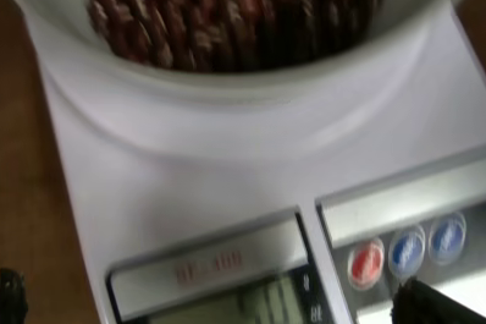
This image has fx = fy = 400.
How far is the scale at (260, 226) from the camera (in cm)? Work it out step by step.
Physical size ≈ 15.3 cm
Edges: (69, 196), (480, 68)
Size in pixels = √((480 − 69)² + (196 − 68)²) = 430 px
Distance from the camera = focal length × physical size ÷ size in pixels = 400 × 15.3 ÷ 430 = 14.2 cm
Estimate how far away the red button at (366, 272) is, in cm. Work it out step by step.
Physical size ≈ 1.5 cm
Edges: (366, 243), (366, 289)
Size in pixels = 289 − 243 = 46 px
Distance from the camera = focal length × physical size ÷ size in pixels = 400 × 1.5 ÷ 46 = 13.0 cm
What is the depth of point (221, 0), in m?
0.119
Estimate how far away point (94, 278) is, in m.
0.131
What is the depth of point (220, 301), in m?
0.131
